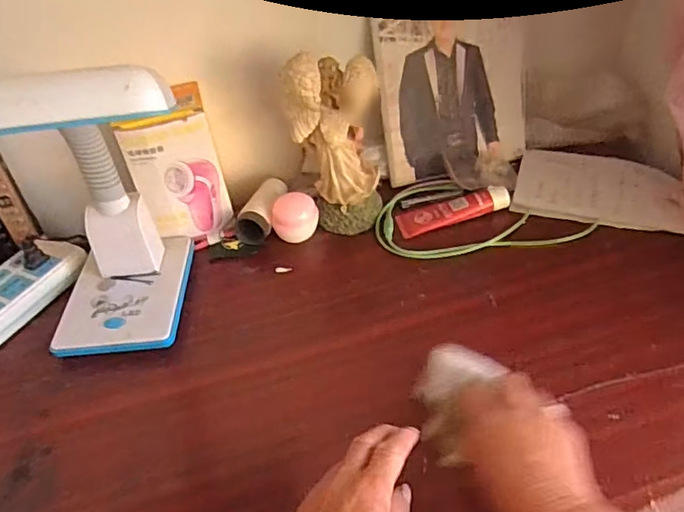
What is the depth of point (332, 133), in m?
0.604
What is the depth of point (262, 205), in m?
0.691
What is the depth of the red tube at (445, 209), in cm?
68.6
